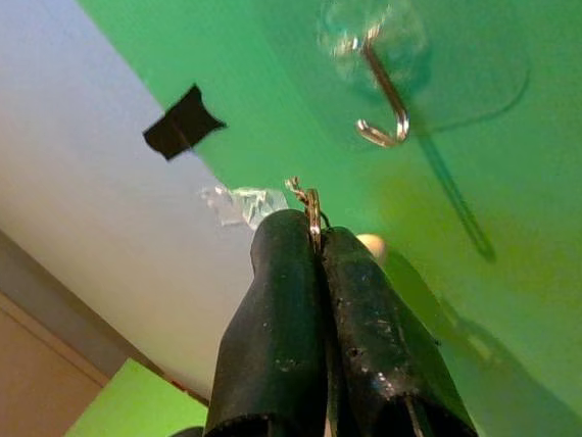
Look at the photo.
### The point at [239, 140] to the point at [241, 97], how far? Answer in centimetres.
2.4 cm

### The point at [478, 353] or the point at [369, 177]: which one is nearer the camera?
the point at [369, 177]

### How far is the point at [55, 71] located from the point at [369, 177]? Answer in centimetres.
19.8 cm

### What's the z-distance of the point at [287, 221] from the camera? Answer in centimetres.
9.6 cm

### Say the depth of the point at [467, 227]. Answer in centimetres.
13.6 cm

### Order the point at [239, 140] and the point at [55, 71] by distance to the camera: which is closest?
the point at [239, 140]

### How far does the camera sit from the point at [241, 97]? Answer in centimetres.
15.6 cm

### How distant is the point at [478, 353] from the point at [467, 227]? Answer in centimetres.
7.5 cm

